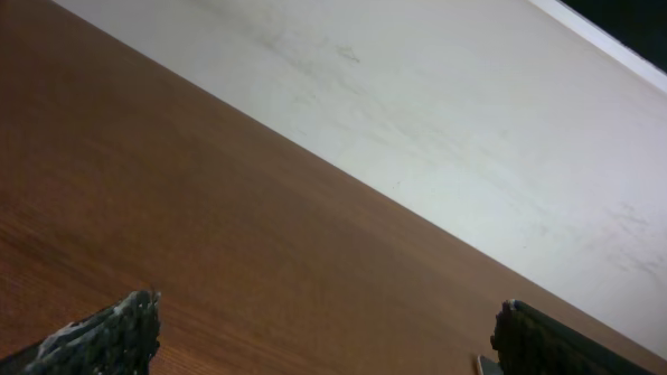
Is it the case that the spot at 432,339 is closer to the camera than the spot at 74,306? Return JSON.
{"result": false}
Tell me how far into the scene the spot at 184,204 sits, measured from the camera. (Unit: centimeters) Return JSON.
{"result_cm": 37.4}
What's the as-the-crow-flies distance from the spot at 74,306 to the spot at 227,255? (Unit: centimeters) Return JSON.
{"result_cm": 13.0}
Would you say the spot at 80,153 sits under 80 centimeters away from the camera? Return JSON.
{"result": true}
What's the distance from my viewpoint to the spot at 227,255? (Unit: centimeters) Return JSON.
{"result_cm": 34.7}
